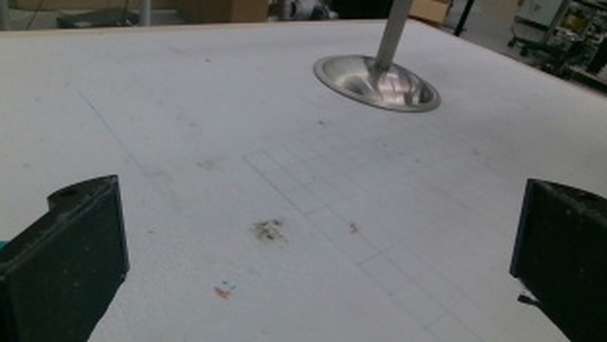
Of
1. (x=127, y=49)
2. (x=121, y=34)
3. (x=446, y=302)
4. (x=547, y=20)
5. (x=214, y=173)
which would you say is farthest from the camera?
(x=547, y=20)

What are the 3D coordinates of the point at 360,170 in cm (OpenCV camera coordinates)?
(4.4, -0.1, 33.1)

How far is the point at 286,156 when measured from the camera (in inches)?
12.80

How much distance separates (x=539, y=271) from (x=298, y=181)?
222mm

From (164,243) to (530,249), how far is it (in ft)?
0.602

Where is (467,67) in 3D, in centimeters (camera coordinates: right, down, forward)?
(24.2, -15.4, 64.2)

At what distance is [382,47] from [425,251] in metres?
0.281

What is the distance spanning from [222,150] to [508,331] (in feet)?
0.697

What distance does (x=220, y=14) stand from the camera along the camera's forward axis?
90.28 inches

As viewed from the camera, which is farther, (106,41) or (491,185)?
(106,41)

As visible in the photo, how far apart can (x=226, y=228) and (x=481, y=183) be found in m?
0.222

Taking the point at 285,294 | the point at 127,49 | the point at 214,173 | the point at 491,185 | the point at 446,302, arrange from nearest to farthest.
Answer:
the point at 285,294
the point at 446,302
the point at 214,173
the point at 491,185
the point at 127,49

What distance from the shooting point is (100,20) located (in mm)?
2082

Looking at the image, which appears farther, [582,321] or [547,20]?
[547,20]

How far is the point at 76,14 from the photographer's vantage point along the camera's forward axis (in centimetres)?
210.3

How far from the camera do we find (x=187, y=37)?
0.496 metres

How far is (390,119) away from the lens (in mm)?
424

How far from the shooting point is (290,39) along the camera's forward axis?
0.570m

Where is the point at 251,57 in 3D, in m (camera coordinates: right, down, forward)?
(-0.061, -0.132, 0.488)

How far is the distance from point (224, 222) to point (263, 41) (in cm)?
35.3

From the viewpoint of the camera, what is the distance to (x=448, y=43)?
2.434 ft

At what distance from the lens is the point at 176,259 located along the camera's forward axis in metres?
0.217
